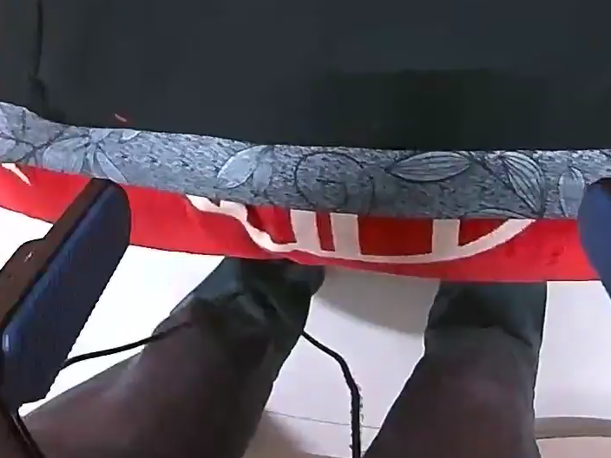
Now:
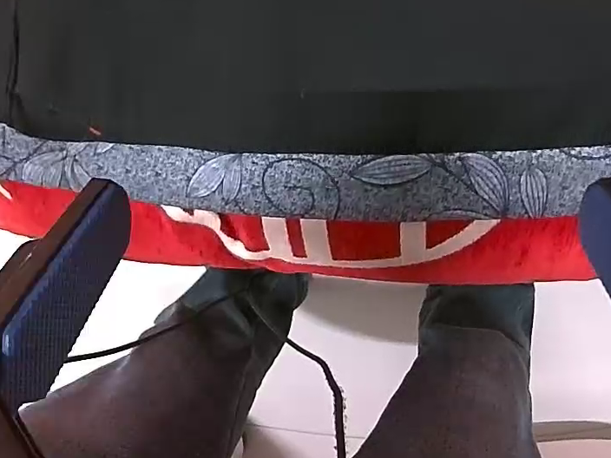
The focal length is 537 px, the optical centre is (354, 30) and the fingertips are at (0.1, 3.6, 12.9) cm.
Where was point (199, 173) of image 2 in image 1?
[228, 164]
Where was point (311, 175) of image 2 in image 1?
[345, 170]
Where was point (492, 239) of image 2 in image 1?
[525, 239]
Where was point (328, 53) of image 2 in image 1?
[366, 44]
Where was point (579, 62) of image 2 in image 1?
out of view
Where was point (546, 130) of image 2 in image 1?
[588, 130]
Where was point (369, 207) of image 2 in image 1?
[404, 203]
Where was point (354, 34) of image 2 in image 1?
[394, 25]
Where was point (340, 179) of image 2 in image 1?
[376, 175]
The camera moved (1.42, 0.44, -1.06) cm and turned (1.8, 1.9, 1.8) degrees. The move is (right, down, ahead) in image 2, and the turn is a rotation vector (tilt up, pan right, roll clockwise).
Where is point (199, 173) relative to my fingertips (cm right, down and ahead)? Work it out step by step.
In image 1: (228, 164)
Lens distortion: too large to triangulate
Depth ≈ 34.0 cm
Right of the camera ≈ -10.4 cm
Down from the camera ≈ 9.6 cm
From the fingertips = (right, down, depth) − fingertips = (-10.4, 9.6, 34.0) − (0.1, 3.6, 12.9) = (-10.5, 6.0, 21.1) cm
Between the fingers? no
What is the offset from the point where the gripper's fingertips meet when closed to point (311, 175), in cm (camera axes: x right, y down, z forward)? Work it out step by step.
In image 1: (345, 170)
Lens distortion: too large to triangulate
Depth ≈ 32.4 cm
Right of the camera ≈ -2.7 cm
Down from the camera ≈ 9.0 cm
From the fingertips = (right, down, depth) − fingertips = (-2.7, 9.0, 32.4) − (0.1, 3.6, 12.9) = (-2.8, 5.4, 19.5) cm
Between the fingers? no
